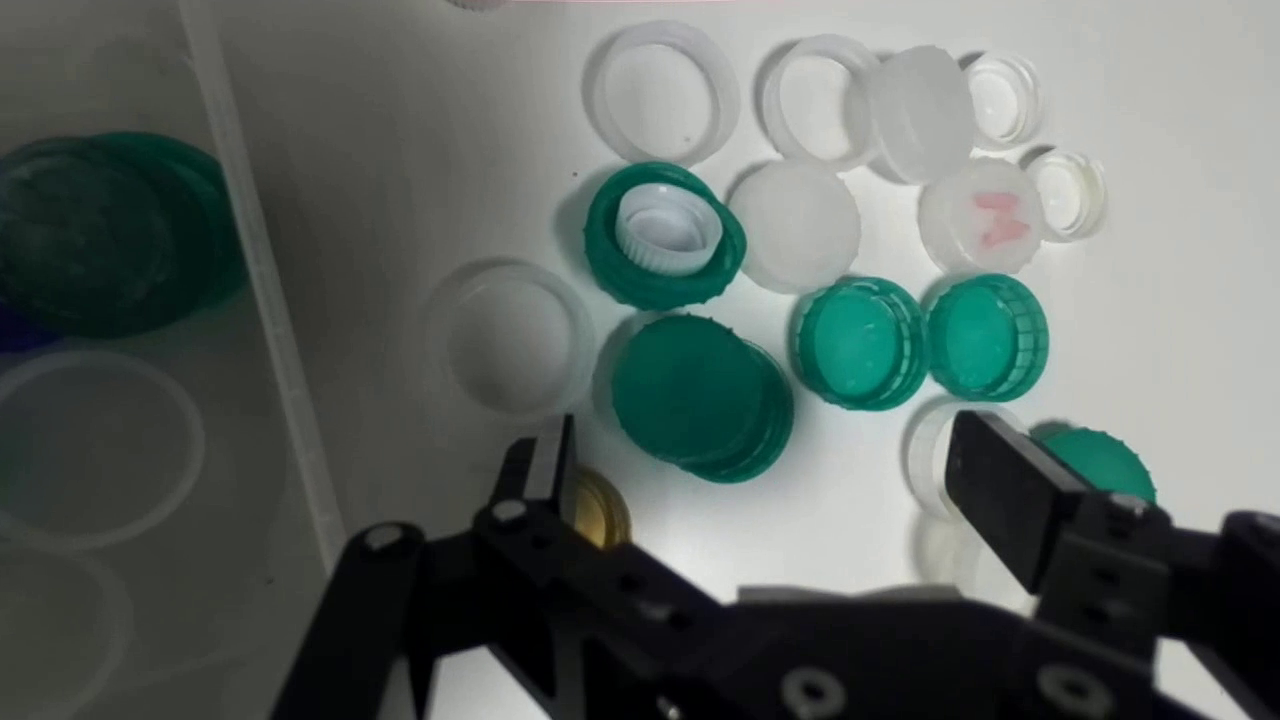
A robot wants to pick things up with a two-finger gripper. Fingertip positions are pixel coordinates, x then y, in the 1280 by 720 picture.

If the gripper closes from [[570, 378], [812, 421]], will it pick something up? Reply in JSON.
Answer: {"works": true}

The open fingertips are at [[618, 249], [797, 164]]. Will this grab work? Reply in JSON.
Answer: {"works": false, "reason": "finger_hits_object"}

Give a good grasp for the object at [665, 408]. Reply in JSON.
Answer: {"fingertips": [[516, 295], [789, 247]]}

